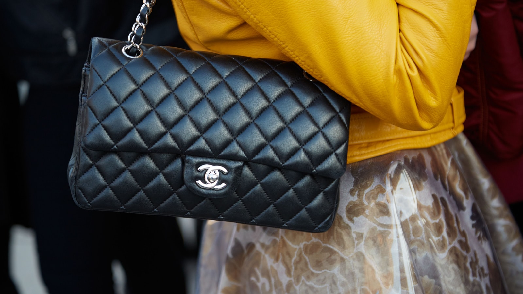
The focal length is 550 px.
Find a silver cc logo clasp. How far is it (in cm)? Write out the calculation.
Position in the image: (211, 177)
Edges: (209, 188), (214, 165)
Size in pixels = sqrt((214 - 209)^2 + (188 - 165)^2) = 24 px
True size: about 2.3 cm
Depth = focal length * true size / size in pixels = 550 * 2.3 / 24 = 52.7 cm
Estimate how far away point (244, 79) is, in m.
0.53
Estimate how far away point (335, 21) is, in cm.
47.0
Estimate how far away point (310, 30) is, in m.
0.48
